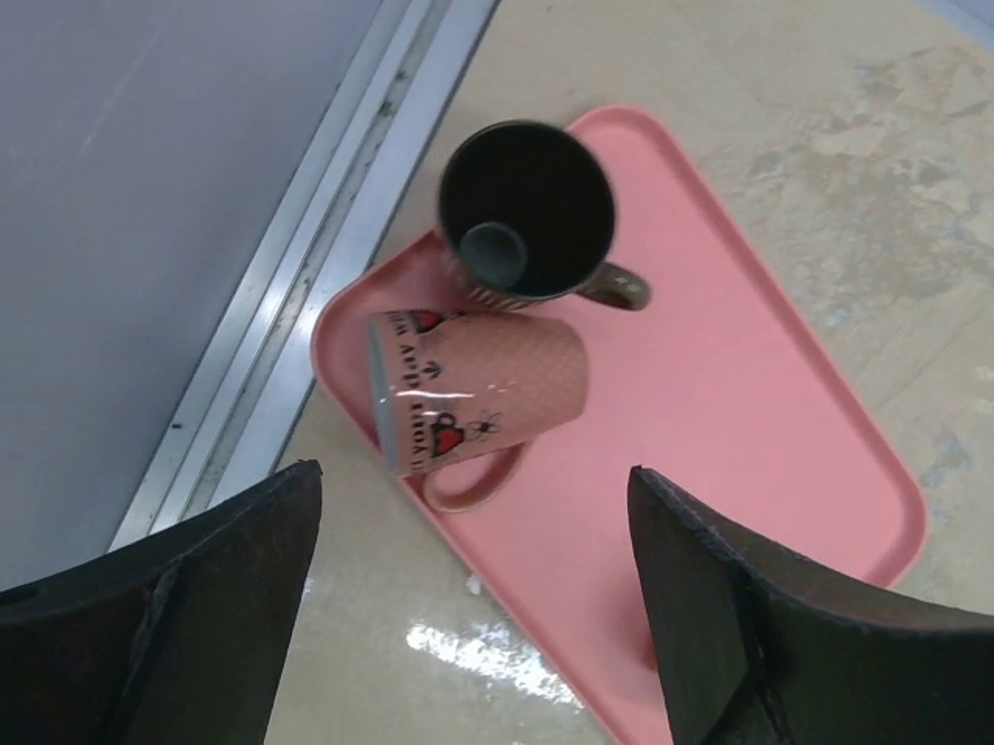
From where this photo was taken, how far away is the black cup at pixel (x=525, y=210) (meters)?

0.276m or so.

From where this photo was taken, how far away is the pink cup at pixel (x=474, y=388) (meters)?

0.236m or so.

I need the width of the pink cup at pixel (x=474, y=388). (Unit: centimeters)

It measures about 8.9cm.

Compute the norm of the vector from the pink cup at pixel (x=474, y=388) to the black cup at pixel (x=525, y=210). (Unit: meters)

About 0.093m, straight-line.

